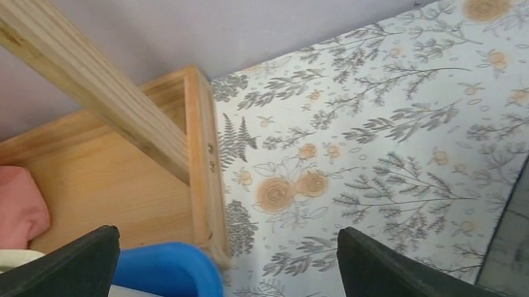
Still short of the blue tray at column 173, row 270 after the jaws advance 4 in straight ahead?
No.
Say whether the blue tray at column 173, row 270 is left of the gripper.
Yes.
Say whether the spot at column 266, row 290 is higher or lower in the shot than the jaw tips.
Lower.
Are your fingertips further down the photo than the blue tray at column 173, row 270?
No.
